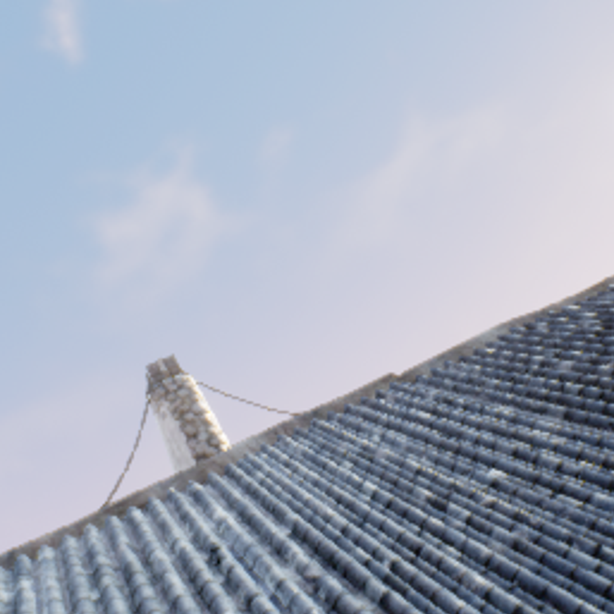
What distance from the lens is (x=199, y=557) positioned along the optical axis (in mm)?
5738

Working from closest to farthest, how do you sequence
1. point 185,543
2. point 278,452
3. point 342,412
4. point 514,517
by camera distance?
1. point 514,517
2. point 185,543
3. point 278,452
4. point 342,412

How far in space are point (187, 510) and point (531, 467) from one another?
9.56 ft

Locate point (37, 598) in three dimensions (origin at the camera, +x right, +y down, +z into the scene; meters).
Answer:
(-1.96, 2.11, 6.09)

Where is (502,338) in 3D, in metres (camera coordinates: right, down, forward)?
(2.20, 0.32, 8.42)

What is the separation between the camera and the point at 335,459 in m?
6.64

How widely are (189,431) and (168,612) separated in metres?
6.09

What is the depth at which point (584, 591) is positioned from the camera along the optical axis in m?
3.79

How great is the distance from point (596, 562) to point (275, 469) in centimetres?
347

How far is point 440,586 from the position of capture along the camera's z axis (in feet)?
14.0

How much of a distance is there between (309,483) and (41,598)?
211 centimetres

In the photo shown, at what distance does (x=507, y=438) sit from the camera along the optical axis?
5.84m

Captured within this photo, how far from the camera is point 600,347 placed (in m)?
7.00

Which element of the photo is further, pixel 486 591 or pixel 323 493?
pixel 323 493

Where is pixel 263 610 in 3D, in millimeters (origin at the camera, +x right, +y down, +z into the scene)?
(-223, 1718, 4652)

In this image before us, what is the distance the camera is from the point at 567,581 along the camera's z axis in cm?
391

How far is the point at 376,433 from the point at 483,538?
2298 millimetres

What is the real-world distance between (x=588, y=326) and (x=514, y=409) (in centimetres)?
194

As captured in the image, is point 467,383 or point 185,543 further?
point 467,383

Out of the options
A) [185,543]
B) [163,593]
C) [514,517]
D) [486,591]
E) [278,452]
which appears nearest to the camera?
[486,591]

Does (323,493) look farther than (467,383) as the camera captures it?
No

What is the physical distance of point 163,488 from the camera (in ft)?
24.1

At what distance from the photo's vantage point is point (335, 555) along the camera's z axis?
4.99 m
